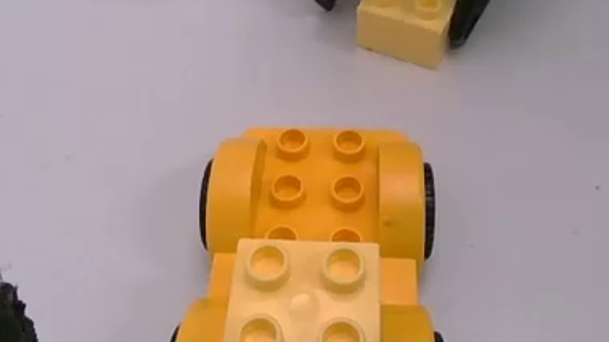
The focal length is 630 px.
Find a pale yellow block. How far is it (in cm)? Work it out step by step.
Pixel: (407, 7)
Edges: (362, 1), (449, 20)
Apparent size = √((449 − 362)² + (20 − 1)²) = 89 px
Actual size ≈ 3.2 cm
Distance from the camera = focal length × actual size ÷ apparent size = 630 × 3.2 ÷ 89 = 22.7 cm
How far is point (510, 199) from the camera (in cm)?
19.1
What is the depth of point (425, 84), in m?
0.224
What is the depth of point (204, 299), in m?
0.143
